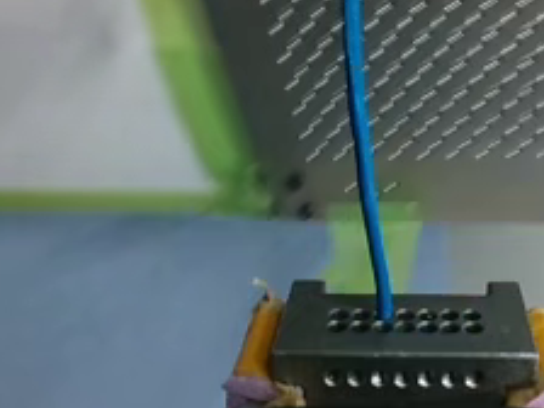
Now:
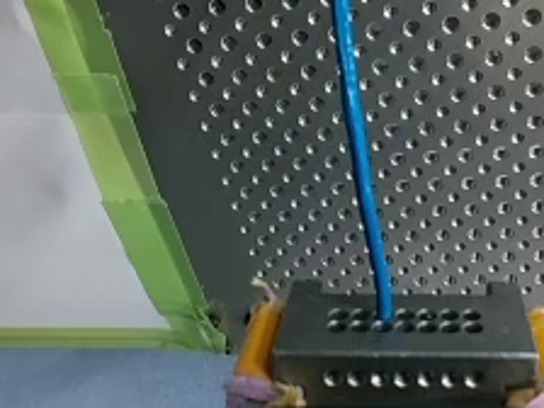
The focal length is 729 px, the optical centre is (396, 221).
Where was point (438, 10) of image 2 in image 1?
out of view
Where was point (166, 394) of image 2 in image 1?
[208, 263]
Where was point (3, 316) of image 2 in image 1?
[52, 175]
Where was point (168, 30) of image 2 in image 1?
out of view
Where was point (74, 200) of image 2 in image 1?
[123, 50]
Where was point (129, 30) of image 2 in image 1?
out of view
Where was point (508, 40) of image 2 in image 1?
out of view
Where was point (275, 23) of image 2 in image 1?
out of view
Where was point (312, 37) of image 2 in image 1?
out of view
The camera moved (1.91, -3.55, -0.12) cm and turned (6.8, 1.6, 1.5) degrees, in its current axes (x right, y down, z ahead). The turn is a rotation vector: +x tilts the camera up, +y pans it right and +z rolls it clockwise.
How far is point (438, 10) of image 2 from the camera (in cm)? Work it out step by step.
In image 1: out of view, so can't triangulate
Estimated depth ≈ 36.6 cm
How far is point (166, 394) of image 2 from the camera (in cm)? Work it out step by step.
In image 1: (208, 263)
Lens distortion: small
Corrected for the turn = (208, 263) rotated by (-6.8, -1.6, -1.5) degrees = (186, 357)
Shift in y = 357 - 394 = -37 px
Pixels from centre = 357 - 221 = 136 px
Depth = (focal length * move down - pixels from centre * move ahead) / shift = (729 * (-3.55) - 136 * (-0.12)) / (-37) = (-2587.95 - (-16.32)) / (-37) = -2571.63 / (-37) = 69.5 cm
